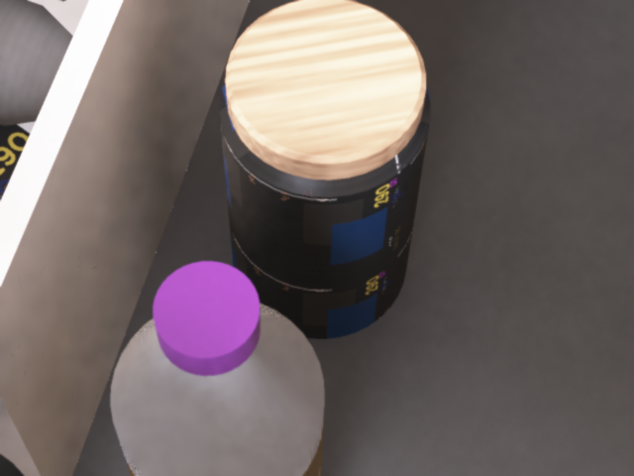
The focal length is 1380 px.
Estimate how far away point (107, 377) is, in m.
0.596
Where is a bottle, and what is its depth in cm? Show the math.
Location: (218, 384)
Endpoints: (116, 368), (320, 368)
Apparent span = 320 - 116 = 204 px
Actual span: about 6.5 cm
Depth = focal length * actual span / apparent span = 1380 * 6.5 / 204 = 44.0 cm
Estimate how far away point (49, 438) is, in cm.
52.9
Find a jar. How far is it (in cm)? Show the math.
Location: (324, 161)
Endpoints: (225, 169), (421, 169)
Apparent span = 421 - 225 = 196 px
Actual span: about 7.4 cm
Depth = focal length * actual span / apparent span = 1380 * 7.4 / 196 = 52.1 cm
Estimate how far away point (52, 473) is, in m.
0.547
